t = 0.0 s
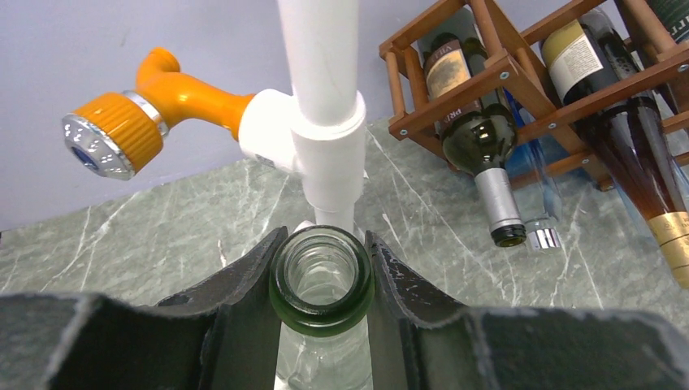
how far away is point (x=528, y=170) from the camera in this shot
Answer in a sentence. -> The camera is 40.6cm from point (x=528, y=170).
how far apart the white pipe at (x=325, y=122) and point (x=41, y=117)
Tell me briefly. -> approx 40.6cm
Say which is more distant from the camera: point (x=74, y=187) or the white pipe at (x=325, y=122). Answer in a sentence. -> My answer is point (x=74, y=187).
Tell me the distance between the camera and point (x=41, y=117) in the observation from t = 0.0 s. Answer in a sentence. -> The camera is 37.8cm from point (x=41, y=117) in the observation from t = 0.0 s.
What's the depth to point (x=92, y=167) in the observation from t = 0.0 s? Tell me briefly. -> Roughly 16.7cm from the viewpoint.
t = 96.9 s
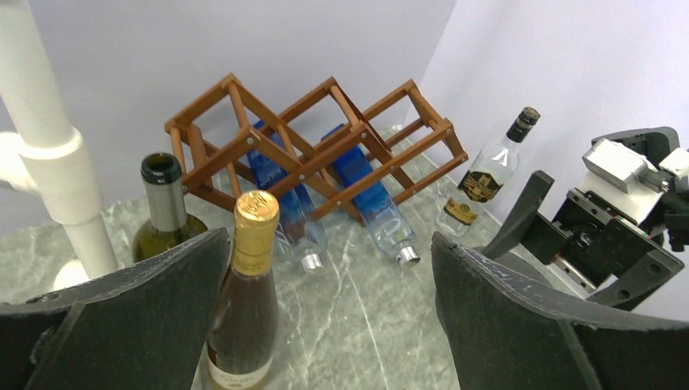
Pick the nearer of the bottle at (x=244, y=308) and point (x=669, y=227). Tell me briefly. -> Should be the bottle at (x=244, y=308).
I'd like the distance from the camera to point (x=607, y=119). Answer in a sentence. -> It's 61.3cm away.
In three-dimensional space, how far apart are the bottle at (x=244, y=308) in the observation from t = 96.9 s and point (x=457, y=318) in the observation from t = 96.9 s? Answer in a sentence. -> My estimate is 21.2cm.
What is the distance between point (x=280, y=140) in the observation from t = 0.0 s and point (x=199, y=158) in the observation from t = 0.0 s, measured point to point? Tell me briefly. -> About 38.9cm.
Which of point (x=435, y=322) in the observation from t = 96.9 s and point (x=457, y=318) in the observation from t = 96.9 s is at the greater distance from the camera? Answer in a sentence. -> The more distant is point (x=435, y=322) in the observation from t = 96.9 s.
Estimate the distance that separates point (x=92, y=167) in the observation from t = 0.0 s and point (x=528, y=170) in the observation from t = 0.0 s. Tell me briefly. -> Close to 41.2cm.
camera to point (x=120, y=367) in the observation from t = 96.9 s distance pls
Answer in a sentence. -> It's about 7.8cm away.
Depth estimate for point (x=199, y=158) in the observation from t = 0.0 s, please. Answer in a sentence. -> I'd say 50.5cm.
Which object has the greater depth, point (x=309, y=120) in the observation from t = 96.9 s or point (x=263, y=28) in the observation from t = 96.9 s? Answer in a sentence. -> Point (x=309, y=120) in the observation from t = 96.9 s is the more distant one.
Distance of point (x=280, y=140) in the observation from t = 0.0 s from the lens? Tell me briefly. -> Looks like 16.1cm.
